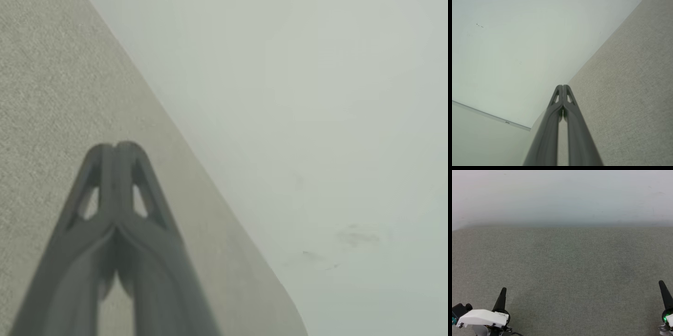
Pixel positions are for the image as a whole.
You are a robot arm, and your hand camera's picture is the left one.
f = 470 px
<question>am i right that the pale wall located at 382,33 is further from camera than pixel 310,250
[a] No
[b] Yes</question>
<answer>[a]</answer>
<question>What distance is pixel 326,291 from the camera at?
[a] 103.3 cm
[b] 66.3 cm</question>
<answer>[a]</answer>
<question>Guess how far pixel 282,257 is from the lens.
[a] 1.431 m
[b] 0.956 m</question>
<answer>[b]</answer>
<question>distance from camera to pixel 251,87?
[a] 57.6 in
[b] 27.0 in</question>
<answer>[b]</answer>
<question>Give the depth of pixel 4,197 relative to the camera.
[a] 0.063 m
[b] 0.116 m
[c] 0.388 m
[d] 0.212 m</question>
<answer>[d]</answer>
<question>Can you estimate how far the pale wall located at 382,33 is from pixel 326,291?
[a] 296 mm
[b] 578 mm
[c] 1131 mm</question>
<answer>[b]</answer>
